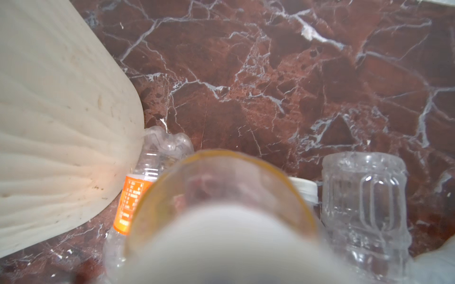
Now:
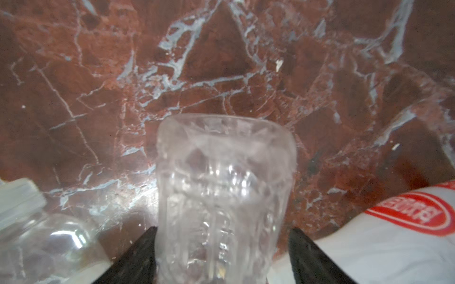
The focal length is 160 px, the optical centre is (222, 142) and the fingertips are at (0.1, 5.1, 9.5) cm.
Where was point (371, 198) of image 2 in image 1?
[450, 232]
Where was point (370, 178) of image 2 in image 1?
[442, 216]
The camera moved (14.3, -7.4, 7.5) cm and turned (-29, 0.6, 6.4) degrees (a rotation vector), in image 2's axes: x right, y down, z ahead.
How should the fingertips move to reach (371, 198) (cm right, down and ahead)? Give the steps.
Match in image 1: (450, 232)
Lens distortion: small
Without the rotation = (450, 232) rotated by (29, -0.6, -6.4) degrees = (427, 121)
Disparity in y = 121 - 198 = -77 px
Pixels from centre = 121 - 142 = -21 px
Depth = (focal length · move down - pixels from centre · move ahead) / disparity = (160 · (-7.4) - (-21) · 7.5) / (-77) = (-1184 - (-157.5)) / (-77) = -1026.5 / (-77) = 13.3 cm
Right of the camera ≈ 12.5 cm
Down from the camera ≈ 4.3 cm
Offset = (right, down, depth) - fingertips = (12.5, 4.3, 13.3) - (0.1, 5.1, 9.5) = (12.4, -0.8, 3.8) cm
Would the fingertips close on that exact spot? no
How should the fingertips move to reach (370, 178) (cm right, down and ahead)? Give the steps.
Match in image 1: (442, 216)
Lens distortion: small
Without the rotation = (442, 216) rotated by (29, -0.6, -6.4) degrees = (427, 107)
Disparity in y = 107 - 178 = -71 px
Pixels from centre = 107 - 142 = -35 px
Depth = (focal length · move down - pixels from centre · move ahead) / disparity = (160 · (-7.4) - (-35) · 7.5) / (-71) = (-1184 - (-262.5)) / (-71) = -921.5 / (-71) = 13.0 cm
Right of the camera ≈ 12.1 cm
Down from the camera ≈ 2.7 cm
Offset = (right, down, depth) - fingertips = (12.1, 2.7, 13.0) - (0.1, 5.1, 9.5) = (12.0, -2.4, 3.5) cm
Would the fingertips close on that exact spot? no
